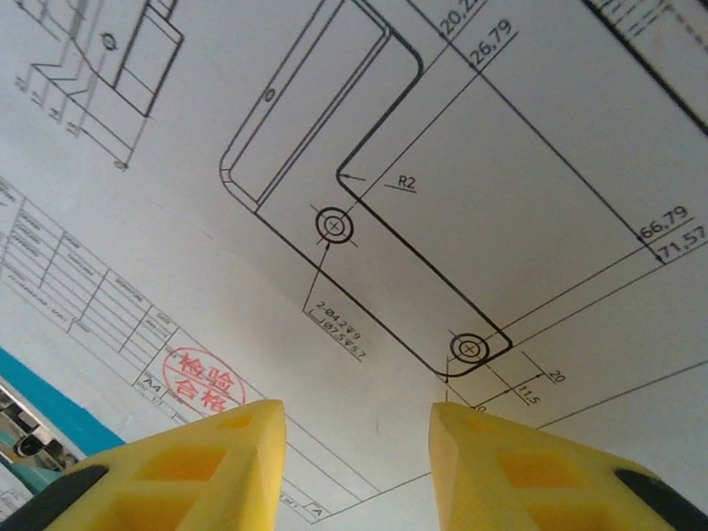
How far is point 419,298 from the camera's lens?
88mm

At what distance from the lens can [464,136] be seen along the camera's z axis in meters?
0.07

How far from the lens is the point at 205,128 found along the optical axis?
0.278ft

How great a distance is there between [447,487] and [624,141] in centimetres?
6.4

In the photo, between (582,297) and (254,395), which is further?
(254,395)

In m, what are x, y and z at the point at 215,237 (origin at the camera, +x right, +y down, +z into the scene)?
(-0.031, -0.006, 0.098)

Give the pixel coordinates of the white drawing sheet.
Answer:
(420, 144)

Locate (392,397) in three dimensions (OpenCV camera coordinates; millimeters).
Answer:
(10, 32, 104)

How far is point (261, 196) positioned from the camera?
0.09 meters

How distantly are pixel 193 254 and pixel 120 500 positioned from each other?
0.06 metres

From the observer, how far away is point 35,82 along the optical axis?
93 millimetres

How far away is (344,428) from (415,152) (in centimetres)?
7.6

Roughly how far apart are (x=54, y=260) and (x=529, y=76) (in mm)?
127

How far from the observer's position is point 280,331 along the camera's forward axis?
105 millimetres

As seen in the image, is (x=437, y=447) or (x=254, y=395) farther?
(x=254, y=395)

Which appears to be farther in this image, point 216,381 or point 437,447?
point 216,381

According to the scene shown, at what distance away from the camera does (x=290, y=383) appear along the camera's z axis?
0.371 ft

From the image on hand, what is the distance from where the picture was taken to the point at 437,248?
81 millimetres
